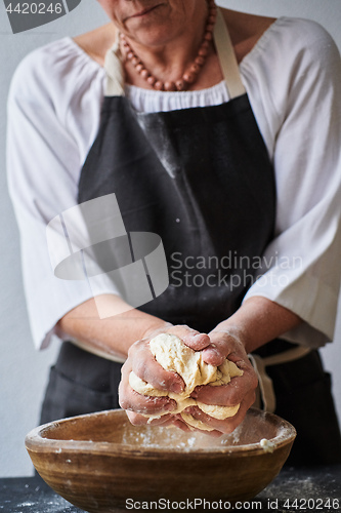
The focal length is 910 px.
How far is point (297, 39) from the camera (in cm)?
143.4
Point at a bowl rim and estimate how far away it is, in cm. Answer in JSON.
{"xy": [137, 451], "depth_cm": 103.5}
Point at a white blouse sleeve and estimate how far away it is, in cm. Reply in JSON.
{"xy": [50, 167], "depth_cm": 142.3}
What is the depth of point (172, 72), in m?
1.45
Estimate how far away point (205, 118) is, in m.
1.43
